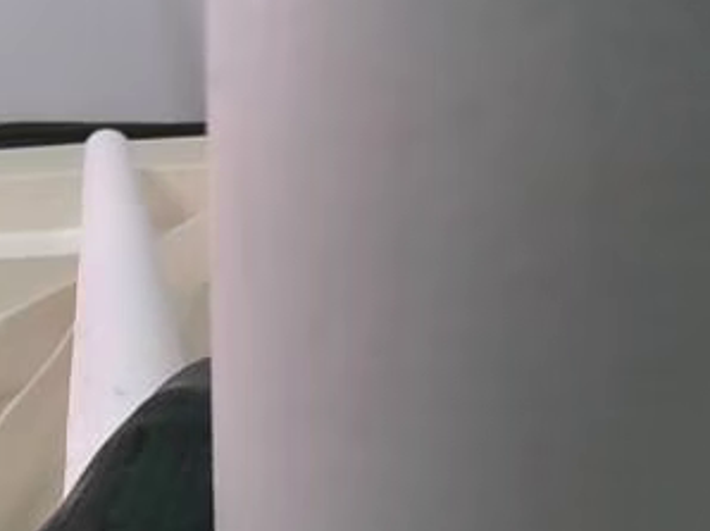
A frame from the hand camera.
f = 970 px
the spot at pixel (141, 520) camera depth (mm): 63
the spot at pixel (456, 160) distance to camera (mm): 49
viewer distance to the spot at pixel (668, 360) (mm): 51
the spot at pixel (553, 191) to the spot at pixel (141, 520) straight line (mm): 35
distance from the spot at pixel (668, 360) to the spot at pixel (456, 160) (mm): 16
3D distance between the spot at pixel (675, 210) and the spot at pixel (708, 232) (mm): 2
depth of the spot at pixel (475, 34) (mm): 47
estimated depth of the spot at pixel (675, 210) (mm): 48
